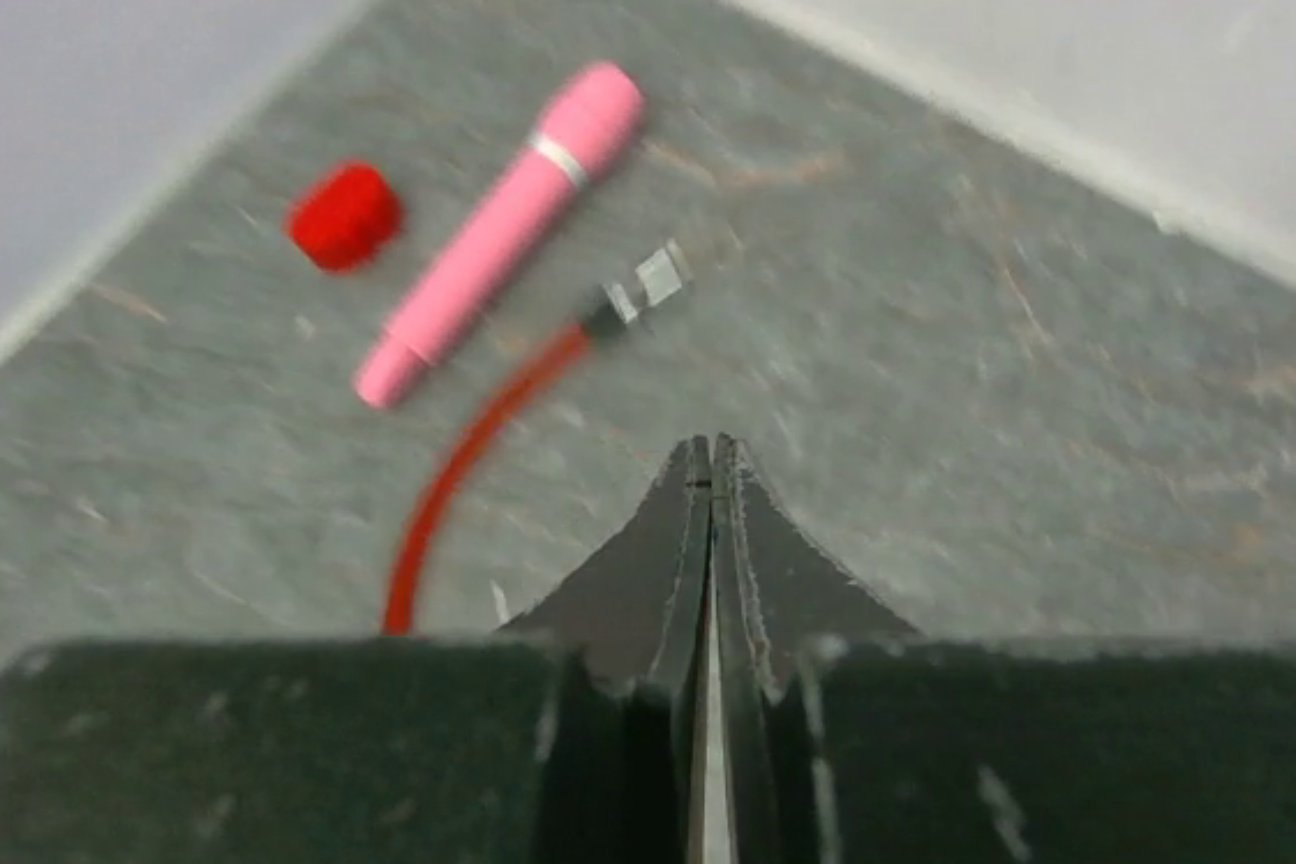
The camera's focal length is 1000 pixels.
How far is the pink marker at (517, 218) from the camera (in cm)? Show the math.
Physical span ~ 23.3 cm
Edges: (379, 405), (624, 75)
Apparent span = sqrt((624 - 379)**2 + (405 - 75)**2) = 411 px
Distance from the camera = focal length * physical span / apparent span = 1000 * 23.3 / 411 = 56.7 cm
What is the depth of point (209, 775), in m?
0.032
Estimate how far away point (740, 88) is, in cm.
61.6
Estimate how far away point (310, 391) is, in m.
0.559
